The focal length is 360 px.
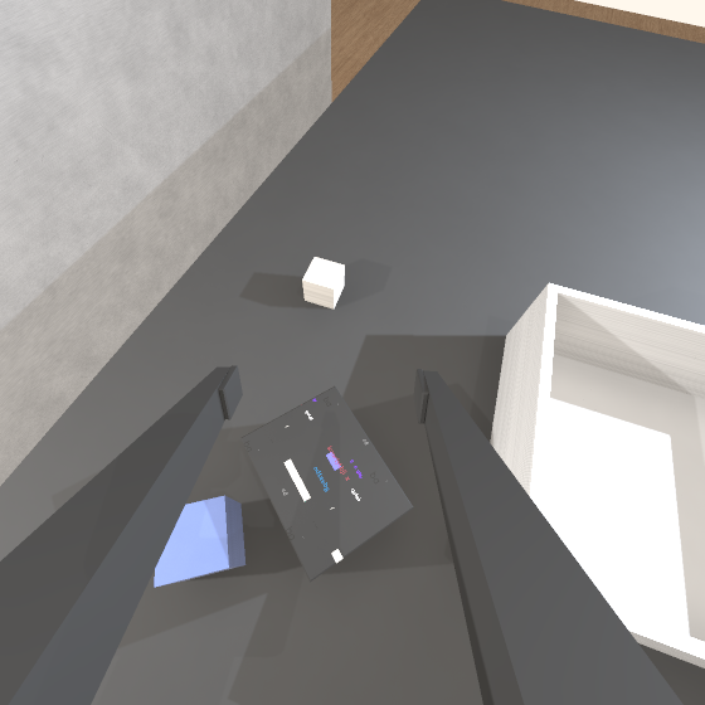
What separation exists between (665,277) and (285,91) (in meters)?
0.929

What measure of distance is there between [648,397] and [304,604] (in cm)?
36.1

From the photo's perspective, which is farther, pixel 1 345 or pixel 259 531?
pixel 1 345

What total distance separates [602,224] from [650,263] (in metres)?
0.076

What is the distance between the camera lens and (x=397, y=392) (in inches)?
13.38

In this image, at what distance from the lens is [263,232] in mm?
433

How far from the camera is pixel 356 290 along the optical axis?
1.302 feet

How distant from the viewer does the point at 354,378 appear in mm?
345

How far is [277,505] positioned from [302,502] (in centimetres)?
1.6

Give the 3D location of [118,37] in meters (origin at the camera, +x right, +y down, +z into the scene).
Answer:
(-0.327, -0.441, 0.500)

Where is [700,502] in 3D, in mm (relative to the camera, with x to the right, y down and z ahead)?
(292, 126, 300)

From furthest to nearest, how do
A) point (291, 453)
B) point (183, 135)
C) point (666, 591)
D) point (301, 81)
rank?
point (301, 81), point (183, 135), point (666, 591), point (291, 453)

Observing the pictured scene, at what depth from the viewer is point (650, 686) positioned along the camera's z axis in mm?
49

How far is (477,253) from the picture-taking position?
0.432 m

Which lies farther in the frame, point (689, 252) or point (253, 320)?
point (689, 252)

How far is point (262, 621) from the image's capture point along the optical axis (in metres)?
0.251

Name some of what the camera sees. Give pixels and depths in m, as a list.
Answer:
- bin [614,452]: 0.318 m
- box [325,480]: 0.235 m
- block [203,541]: 0.231 m

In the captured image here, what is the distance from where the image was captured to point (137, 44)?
528 mm
